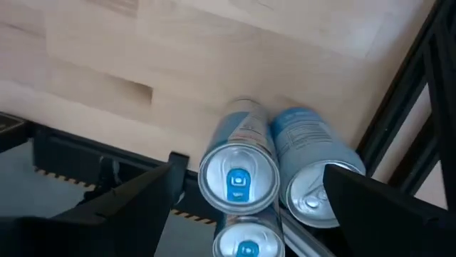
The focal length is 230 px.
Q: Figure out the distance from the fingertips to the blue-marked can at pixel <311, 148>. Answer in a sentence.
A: The gap between the jaw tips and the blue-marked can at pixel <311, 148> is about 6.8 cm.
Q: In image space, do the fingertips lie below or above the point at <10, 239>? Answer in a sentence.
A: The fingertips appear above the point at <10, 239> in the image.
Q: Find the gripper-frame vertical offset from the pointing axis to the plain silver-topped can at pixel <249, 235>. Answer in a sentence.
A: For the arm to point straight at the plain silver-topped can at pixel <249, 235>, its up/down shift in gripper coordinates is 7.2 cm down.
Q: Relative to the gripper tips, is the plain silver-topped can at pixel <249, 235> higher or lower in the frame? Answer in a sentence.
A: In the frame, the plain silver-topped can at pixel <249, 235> appears lower than the gripper tips.
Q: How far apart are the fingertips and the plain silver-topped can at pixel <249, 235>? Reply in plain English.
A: Distance from the fingertips to the plain silver-topped can at pixel <249, 235>: 7.8 cm.
